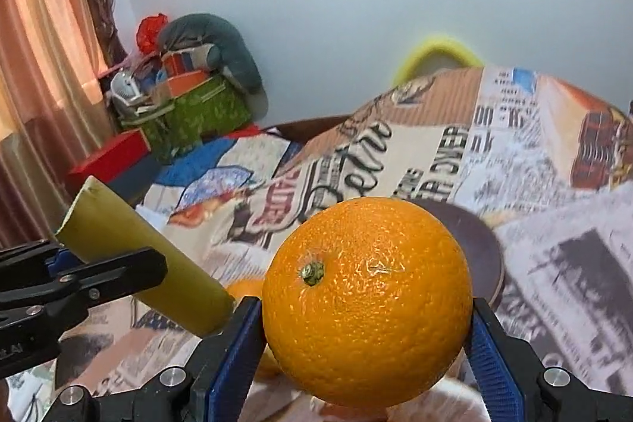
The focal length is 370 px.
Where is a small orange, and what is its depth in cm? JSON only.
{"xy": [366, 291], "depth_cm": 8.6}
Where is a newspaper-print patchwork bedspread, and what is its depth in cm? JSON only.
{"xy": [621, 288], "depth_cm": 26.4}
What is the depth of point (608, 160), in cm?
42.9
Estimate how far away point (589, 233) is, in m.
0.317
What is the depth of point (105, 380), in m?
0.283
